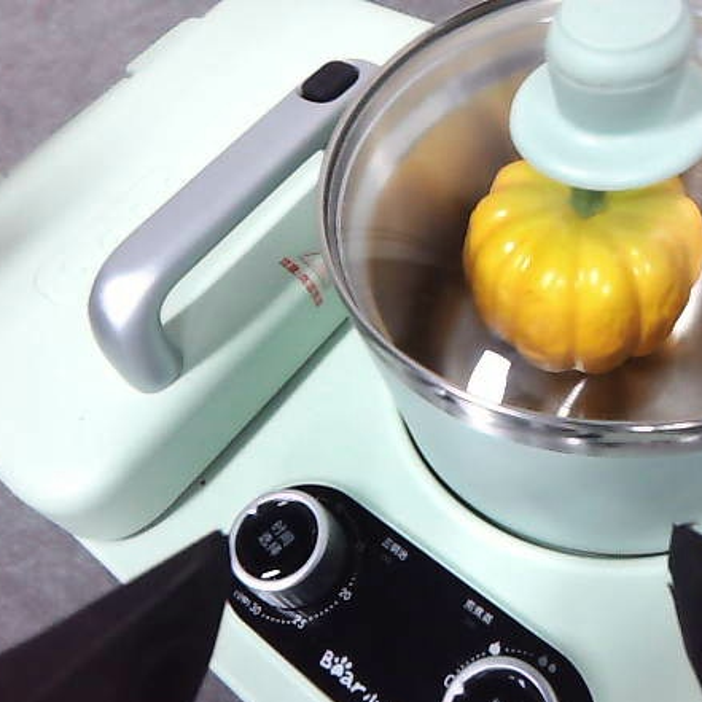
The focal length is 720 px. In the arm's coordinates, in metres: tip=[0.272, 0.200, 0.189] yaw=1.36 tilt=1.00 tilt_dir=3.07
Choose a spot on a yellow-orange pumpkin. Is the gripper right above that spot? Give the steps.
Yellow-orange pumpkin: at (586, 263)
Going straight down, the gripper lands at: (515, 675)
Gap right in the picture ~ 0.032 m
Gap up in the picture ~ 0.111 m
Picture right, in the arm's axes = (cos(yaw), sin(yaw)) = (cos(1.36), sin(1.36)) = (0.209, 0.978)
Picture up, in the arm's axes = (-sin(yaw), cos(yaw)) = (-0.978, 0.209)
Move = gap right * picture right + gap up * picture up = 0.032 * (0.209, 0.978) + 0.111 * (-0.978, 0.209) = (-0.102, 0.054) m
Target = tip + move = (0.272, 0.200) + (-0.102, 0.054) = (0.170, 0.254) m
Length of the move = sqrt((-0.102)**2 + 0.054**2) = 0.115 m
Lined up (within 0.02 m)? 0.115 >= 0.02, so no
